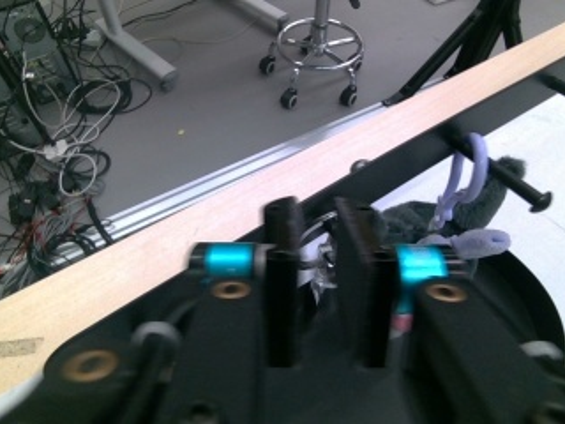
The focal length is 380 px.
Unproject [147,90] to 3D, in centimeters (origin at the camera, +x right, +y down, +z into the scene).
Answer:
(-51.0, -45.7, 143.9)

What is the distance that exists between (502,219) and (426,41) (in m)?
1.587

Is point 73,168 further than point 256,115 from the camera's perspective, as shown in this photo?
No

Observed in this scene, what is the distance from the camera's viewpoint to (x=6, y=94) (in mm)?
1091

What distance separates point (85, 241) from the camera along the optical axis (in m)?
1.059

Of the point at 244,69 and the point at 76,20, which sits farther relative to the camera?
the point at 76,20

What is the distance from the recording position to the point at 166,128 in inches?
52.40

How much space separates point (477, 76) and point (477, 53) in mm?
1041

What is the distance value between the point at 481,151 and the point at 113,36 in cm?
169.7

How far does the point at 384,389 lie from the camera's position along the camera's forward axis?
10.61 inches

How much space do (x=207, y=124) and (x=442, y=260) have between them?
1.336 meters

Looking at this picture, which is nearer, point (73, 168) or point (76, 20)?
point (73, 168)

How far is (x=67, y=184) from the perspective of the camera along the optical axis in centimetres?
116.3

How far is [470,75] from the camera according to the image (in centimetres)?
51.3

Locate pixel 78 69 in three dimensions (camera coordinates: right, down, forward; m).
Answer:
(-0.793, -0.553, 1.473)

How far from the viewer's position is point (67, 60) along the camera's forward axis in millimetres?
1308

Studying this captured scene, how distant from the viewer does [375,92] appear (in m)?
1.475
